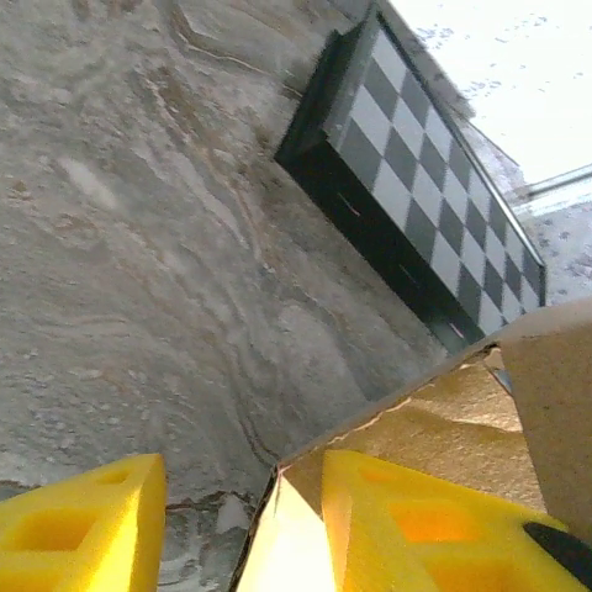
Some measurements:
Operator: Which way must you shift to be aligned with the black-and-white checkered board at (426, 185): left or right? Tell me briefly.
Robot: The black-and-white checkered board at (426, 185) lies to the gripper's right.
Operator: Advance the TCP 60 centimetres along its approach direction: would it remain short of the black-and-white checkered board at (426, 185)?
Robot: no
